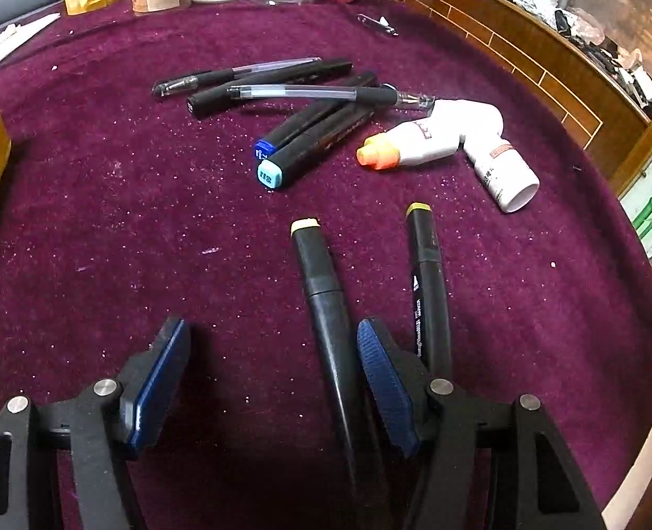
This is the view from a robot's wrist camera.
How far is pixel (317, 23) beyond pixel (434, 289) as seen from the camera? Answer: 16.4 centimetres
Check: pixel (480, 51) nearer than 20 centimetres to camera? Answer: no
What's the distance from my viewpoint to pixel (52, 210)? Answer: 12.6 centimetres
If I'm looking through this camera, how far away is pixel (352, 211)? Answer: 16.6 centimetres
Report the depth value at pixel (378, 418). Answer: 11.7 centimetres
